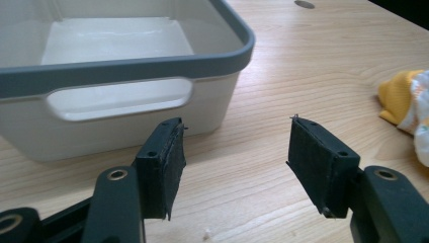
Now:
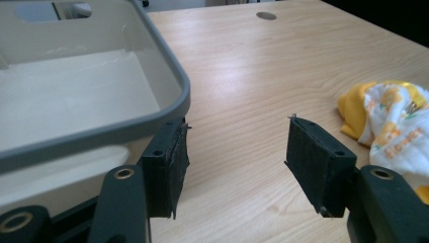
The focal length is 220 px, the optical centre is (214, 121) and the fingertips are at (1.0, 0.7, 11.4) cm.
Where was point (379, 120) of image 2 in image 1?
[426, 105]
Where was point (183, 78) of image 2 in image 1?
[248, 32]
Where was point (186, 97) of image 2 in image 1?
[249, 48]
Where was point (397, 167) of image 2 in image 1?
out of view
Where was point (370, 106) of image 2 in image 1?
[418, 91]
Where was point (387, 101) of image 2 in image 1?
out of view
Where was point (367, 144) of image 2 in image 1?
[408, 129]
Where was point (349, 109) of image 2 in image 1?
[392, 95]
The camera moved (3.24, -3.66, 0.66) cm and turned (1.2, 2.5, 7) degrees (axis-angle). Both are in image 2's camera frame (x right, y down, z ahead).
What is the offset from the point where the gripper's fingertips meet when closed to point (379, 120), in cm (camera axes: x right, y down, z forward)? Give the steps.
Same point in image 1: (426, 105)
Lens distortion: small
Corrected for the turn = (426, 105) rotated by (-1.2, -2.5, -7) degrees = (405, 86)
Disparity in y = 86 - 120 = -34 px
Pixels from centre = 86 - 121 = -35 px
Depth = (focal length * move down - pixels from centre * move ahead) / disparity = (220 * (-3.66) - (-35) * 0.66) / (-34) = (-805.2 - (-23.1)) / (-34) = -782.1 / (-34) = 23.0 cm
Right of the camera ≈ 17.4 cm
Down from the camera ≈ -0.1 cm
Offset = (right, down, depth) - fingertips = (17.4, -0.1, 23.0) - (1.0, 0.7, 11.4) = (16.4, -0.8, 11.6) cm
Between the fingers? no
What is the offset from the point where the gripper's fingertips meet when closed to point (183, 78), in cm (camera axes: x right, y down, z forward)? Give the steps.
Same point in image 1: (248, 32)
Lens distortion: small
Corrected for the turn = (248, 32) rotated by (-1.2, -2.5, -7) degrees = (227, 35)
Disparity in x = 227 - 183 = 44 px
Pixels from centre = 227 - 214 = 13 px
Depth = (focal length * move right - pixels from centre * move ahead) / disparity = (220 * 3.24 - 13 * 0.66) / 44 = (712.8 - 8.58) / 44 = 704.22 / 44 = 16.0 cm
Right of the camera = (x - centre x) * depth / focal length = (183 - 214) * 16.0 / 220 = -2.3 cm
Down from the camera = (y - centre y) * depth / focal length = (78 - 121) * 16.0 / 220 = -3.1 cm
Offset = (right, down, depth) - fingertips = (-2.3, -3.1, 16.0) - (1.0, 0.7, 11.4) = (-3.3, -3.8, 4.6) cm
Between the fingers? no
